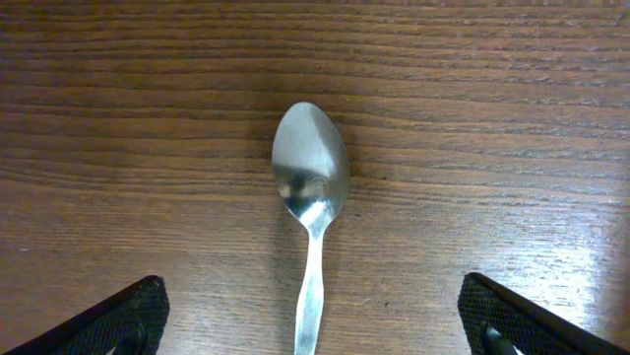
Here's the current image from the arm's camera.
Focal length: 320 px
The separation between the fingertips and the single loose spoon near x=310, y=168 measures 3.9 cm.
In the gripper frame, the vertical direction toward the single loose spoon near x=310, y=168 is up.
